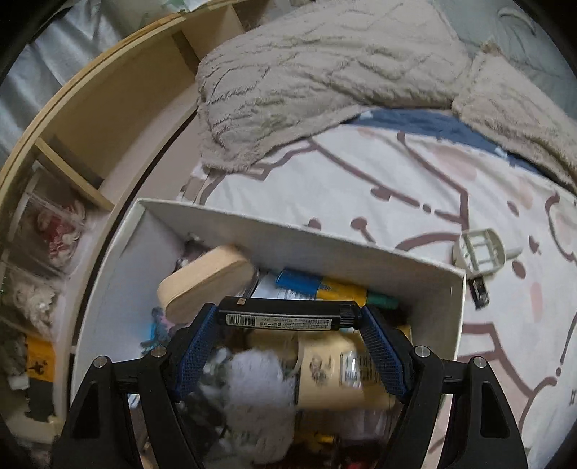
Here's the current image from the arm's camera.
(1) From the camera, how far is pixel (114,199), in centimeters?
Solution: 37.3 centimeters.
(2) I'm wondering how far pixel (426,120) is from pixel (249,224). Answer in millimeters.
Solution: It comes to 336 millimeters.
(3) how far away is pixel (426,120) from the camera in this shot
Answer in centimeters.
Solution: That's 26.8 centimeters.
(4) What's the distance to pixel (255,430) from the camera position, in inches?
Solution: Approximately 3.9 inches.
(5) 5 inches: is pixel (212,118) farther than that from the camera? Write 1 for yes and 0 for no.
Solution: 1
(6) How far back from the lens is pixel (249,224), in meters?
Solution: Pixel (249,224) sits about 0.145 meters away.
